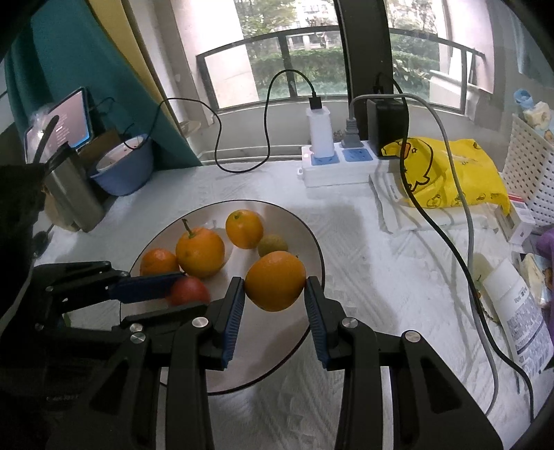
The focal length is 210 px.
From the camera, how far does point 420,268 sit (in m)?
0.144

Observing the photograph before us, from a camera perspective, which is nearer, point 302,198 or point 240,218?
point 240,218

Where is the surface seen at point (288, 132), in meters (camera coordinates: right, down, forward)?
(0.126, -0.786, 1.666)

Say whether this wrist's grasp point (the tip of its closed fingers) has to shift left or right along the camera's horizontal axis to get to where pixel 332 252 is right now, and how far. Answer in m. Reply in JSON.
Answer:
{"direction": "right", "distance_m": 0.050}

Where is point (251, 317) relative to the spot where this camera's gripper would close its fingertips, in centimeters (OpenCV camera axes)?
(-1.8, 3.1, 1.7)

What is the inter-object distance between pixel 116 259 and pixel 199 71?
1.958 m

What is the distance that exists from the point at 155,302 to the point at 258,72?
189.4 cm

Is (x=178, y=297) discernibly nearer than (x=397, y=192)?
Yes

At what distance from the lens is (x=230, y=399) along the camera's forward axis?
0.349ft

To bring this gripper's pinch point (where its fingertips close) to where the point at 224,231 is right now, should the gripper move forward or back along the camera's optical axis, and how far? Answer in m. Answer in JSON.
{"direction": "forward", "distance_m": 0.080}

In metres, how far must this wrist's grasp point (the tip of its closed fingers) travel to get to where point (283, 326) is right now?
0.031

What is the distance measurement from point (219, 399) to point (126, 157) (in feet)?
1.237

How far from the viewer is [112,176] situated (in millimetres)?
296

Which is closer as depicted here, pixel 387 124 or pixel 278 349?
pixel 278 349

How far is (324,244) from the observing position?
18.7 centimetres

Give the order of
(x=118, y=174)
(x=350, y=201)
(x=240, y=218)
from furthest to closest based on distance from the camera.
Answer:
(x=118, y=174) → (x=350, y=201) → (x=240, y=218)

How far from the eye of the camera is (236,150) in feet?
6.256

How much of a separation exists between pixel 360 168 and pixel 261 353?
21.6 centimetres

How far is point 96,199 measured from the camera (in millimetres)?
305

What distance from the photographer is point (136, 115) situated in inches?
12.16

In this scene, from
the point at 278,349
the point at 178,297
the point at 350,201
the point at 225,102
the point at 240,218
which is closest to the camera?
the point at 278,349

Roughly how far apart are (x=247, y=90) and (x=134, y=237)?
1841 mm

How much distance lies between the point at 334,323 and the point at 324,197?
0.574ft

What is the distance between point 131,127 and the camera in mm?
404

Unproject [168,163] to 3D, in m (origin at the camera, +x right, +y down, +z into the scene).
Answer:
(-0.213, -0.127, 0.379)

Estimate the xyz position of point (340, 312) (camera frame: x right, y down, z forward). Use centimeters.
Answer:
(3.0, 3.9, 8.7)

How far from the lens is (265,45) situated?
1260mm
